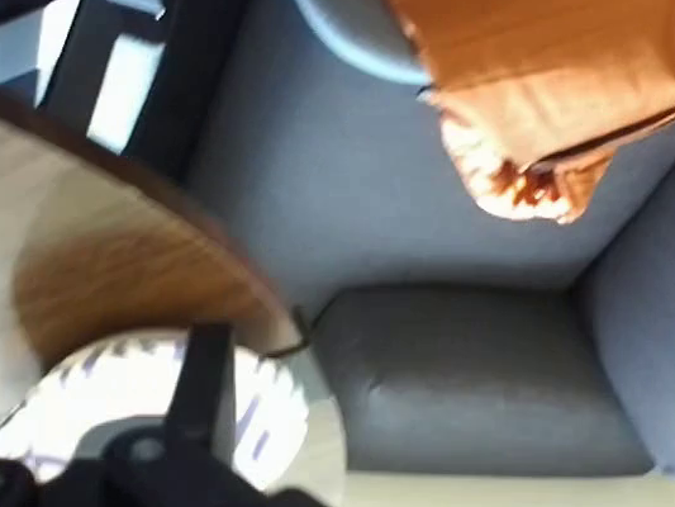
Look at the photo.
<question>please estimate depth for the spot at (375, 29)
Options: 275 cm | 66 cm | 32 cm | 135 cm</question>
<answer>66 cm</answer>
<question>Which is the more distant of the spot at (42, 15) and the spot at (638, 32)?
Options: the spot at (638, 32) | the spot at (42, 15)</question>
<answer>the spot at (42, 15)</answer>
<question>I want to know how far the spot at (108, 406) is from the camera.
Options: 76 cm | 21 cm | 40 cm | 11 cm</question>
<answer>40 cm</answer>
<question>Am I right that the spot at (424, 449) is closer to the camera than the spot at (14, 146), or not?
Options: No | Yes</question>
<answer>No</answer>
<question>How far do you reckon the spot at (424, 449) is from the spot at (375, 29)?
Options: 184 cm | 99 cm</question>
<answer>99 cm</answer>
